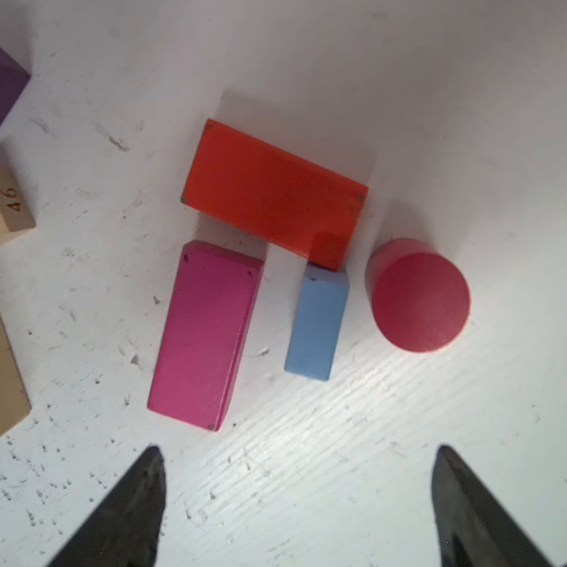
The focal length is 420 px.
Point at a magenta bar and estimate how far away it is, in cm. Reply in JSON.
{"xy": [205, 335], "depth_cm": 15.0}
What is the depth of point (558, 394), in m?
0.157
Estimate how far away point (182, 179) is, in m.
0.160
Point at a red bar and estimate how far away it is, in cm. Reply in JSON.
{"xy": [273, 192], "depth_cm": 14.3}
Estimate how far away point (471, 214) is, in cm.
15.2
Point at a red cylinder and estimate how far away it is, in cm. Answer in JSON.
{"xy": [417, 300], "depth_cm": 12.8}
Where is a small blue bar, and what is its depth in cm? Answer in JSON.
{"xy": [317, 321], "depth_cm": 13.1}
